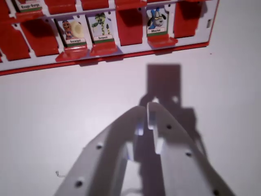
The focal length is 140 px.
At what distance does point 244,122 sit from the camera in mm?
175

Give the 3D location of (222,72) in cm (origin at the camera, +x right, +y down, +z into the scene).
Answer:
(11.8, -2.6, 18.3)

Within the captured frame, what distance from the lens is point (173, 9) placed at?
0.505 feet

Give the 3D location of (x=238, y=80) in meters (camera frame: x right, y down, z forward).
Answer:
(0.139, -0.016, 0.183)

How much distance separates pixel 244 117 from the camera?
0.576 feet

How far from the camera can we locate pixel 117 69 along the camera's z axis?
0.589 ft

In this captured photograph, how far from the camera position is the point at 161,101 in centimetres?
17.5

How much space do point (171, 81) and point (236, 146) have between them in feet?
0.362

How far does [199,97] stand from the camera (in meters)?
0.178

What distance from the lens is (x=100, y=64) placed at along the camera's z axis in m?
0.180

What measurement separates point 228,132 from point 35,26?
9.64 inches

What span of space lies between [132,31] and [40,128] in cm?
15.5

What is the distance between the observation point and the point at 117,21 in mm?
151

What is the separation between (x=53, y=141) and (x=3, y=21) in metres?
0.134

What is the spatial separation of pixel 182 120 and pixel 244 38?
0.143 metres

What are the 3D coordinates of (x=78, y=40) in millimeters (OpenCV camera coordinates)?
(-59, -60, 162)

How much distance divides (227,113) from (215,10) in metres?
0.122

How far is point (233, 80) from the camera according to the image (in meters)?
0.182
